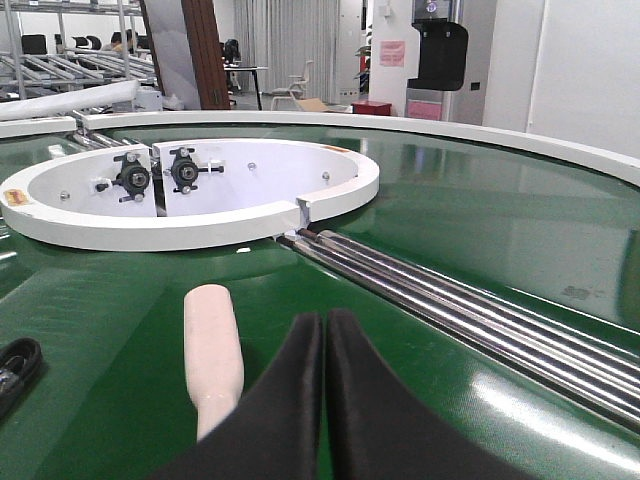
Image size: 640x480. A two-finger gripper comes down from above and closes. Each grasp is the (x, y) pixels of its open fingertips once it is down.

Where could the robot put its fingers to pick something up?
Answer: [[170, 381], [256, 368]]

